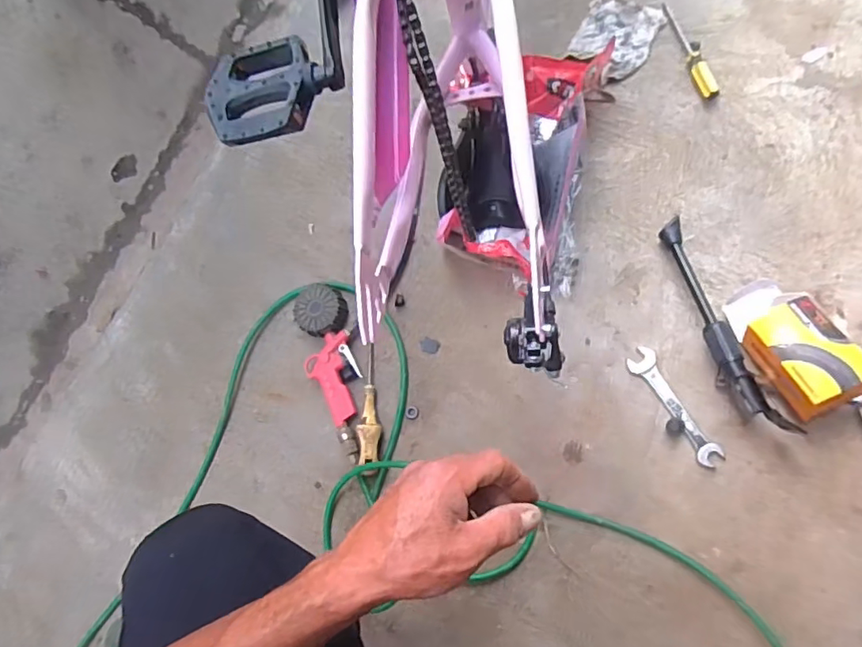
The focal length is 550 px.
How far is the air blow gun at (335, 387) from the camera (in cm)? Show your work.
Edge pixels: (340, 331), (355, 459)
Physical size across the line of sight ~ 17.4 cm
Apparent size = sqrt((355 - 340)**2 + (459 - 331)**2) = 129 px
Distance = focal length * physical size / apparent size = 550 * 17.4 / 129 = 74.2 cm
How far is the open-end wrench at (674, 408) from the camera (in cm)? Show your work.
Edge pixels: (635, 351), (717, 468)
Physical size across the line of sight ~ 16.6 cm
Apparent size = sqrt((717 - 635)**2 + (468 - 351)**2) = 143 px
Distance = focal length * physical size / apparent size = 550 * 16.6 / 143 = 63.8 cm
